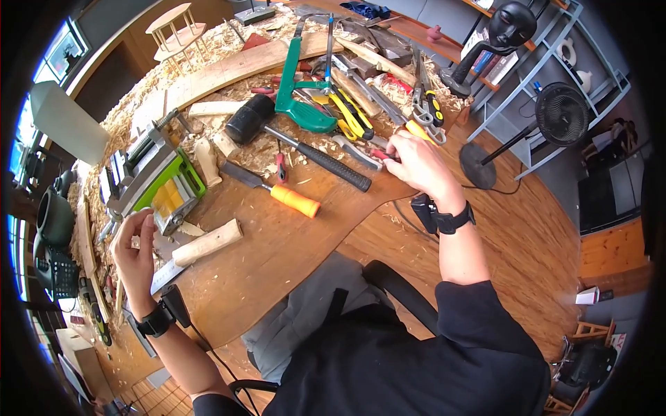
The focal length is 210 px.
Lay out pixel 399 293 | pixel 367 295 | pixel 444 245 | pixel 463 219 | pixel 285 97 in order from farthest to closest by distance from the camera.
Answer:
pixel 367 295, pixel 399 293, pixel 285 97, pixel 444 245, pixel 463 219

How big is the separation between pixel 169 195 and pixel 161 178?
0.107 ft

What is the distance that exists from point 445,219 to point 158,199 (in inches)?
17.89

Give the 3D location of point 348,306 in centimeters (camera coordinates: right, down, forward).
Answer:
(3.4, 23.8, 47.0)

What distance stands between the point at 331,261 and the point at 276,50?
55.2 cm

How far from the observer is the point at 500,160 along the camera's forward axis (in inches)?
50.46

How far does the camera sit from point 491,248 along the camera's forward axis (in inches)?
43.61

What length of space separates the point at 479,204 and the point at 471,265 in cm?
109.5

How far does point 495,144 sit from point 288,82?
1.781 meters

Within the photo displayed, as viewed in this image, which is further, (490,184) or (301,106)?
(490,184)

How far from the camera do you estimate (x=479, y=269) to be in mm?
271

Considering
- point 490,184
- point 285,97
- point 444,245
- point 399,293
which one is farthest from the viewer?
point 490,184

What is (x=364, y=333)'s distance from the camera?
0.338 meters

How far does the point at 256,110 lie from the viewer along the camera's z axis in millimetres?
310

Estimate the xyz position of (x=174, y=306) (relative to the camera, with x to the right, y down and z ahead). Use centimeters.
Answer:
(-24.5, 15.2, 23.1)

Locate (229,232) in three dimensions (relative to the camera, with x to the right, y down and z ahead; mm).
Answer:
(-164, 39, 302)

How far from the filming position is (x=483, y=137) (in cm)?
126.1

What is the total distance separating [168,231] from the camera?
0.879 feet

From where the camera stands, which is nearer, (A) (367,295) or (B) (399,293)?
(B) (399,293)

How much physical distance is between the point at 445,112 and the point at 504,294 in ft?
4.280

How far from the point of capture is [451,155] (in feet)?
4.045

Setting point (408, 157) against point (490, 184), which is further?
point (490, 184)

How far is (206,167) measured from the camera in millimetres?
317
